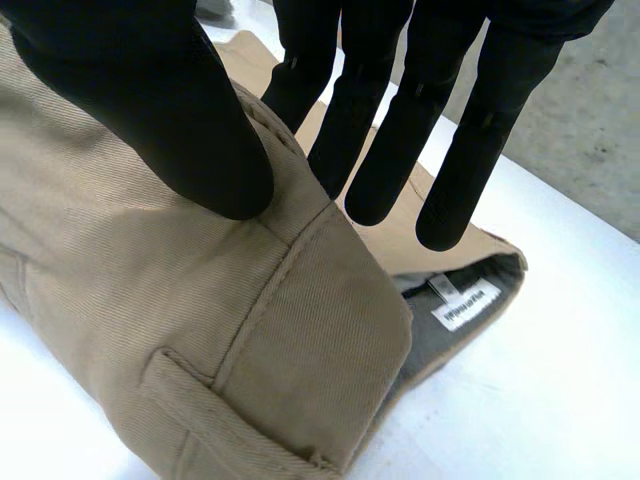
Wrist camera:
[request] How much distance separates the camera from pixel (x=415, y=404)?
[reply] About 0.198 meters
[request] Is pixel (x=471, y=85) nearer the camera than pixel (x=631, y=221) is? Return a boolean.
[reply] False
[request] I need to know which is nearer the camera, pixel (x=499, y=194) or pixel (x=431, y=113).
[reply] Pixel (x=431, y=113)
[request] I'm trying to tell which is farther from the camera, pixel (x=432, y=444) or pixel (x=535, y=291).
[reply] Pixel (x=535, y=291)
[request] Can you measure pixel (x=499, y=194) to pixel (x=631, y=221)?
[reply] About 0.216 meters
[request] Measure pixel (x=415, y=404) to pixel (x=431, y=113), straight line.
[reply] About 0.142 meters
